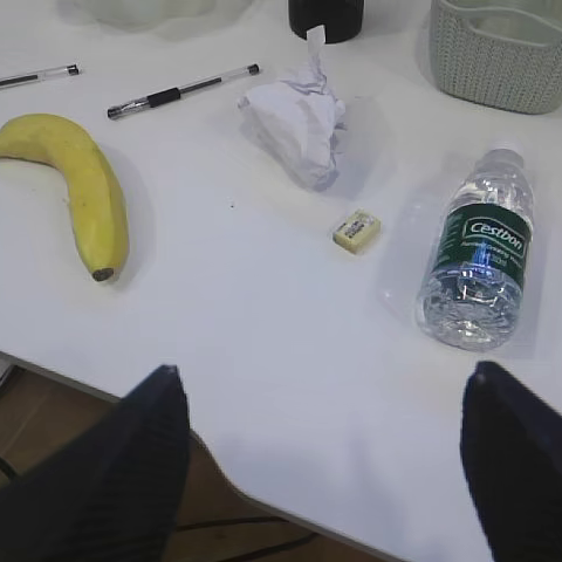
What's the gripper-frame vertical offset between the gripper's line and the pale green plastic basket located at 515,55? No need to be exact. Answer: 28 mm up.
Quick one: lateral offset from the jaws to the banana located at 39,137? No need to be exact. Answer: 216 mm left.
Question for the scene: gripper goes 100 mm ahead in its facing direction — is the small eraser located at 362,227 still beyond it? Yes or no? Answer: Yes.
quick check: the pale green plastic basket located at 515,55 left or right of the tool tip Answer: Right.
Tool tip moves 200 mm along its heading. Still short of the banana located at 39,137 afterwards? Yes or no? Answer: Yes.
Suppose you drive the end effector forward by 300 mm. Would you still come up short of the pale green plastic basket located at 515,55? Yes or no? Answer: Yes.
